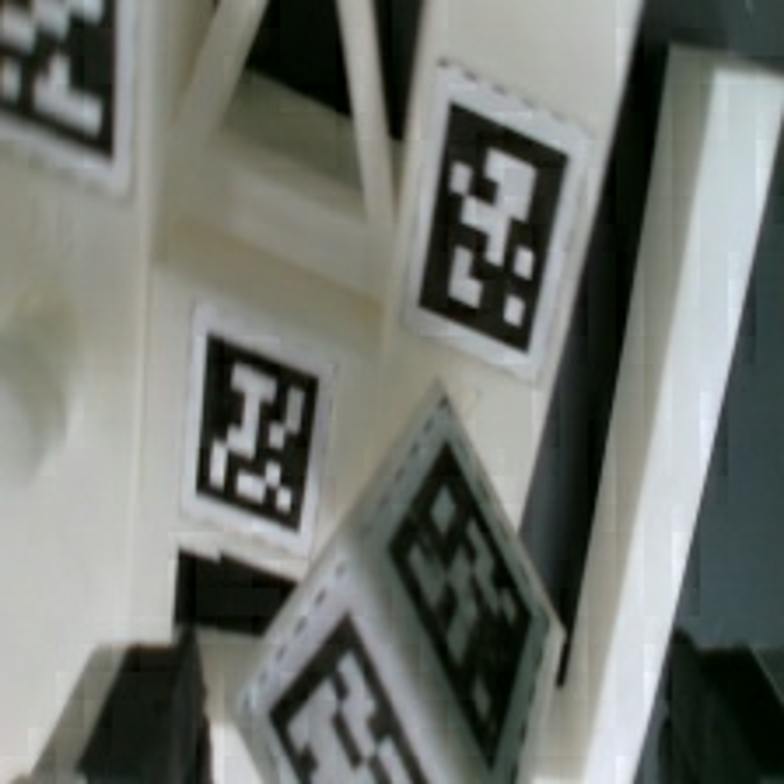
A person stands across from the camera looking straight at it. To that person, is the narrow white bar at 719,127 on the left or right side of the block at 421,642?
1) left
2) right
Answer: 1)
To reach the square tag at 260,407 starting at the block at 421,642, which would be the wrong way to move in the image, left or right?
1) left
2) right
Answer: 2)
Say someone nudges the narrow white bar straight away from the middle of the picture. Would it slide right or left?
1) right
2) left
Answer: 1)
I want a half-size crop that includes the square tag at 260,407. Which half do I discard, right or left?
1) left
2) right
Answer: 2)
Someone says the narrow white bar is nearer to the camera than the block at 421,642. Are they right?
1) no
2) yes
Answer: 1)
